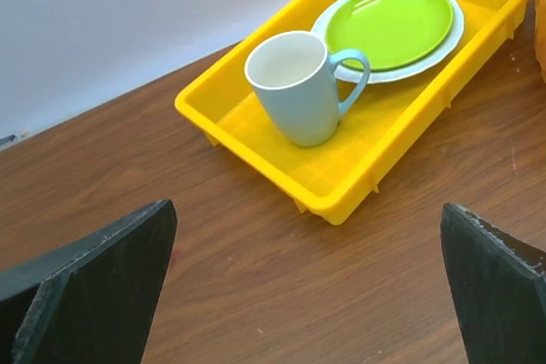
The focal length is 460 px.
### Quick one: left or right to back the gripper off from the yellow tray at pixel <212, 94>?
right

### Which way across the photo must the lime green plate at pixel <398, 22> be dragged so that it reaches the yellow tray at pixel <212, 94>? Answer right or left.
left

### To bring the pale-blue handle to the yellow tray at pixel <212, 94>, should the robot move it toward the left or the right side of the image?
left

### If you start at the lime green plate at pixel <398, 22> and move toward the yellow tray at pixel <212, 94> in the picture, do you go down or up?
down

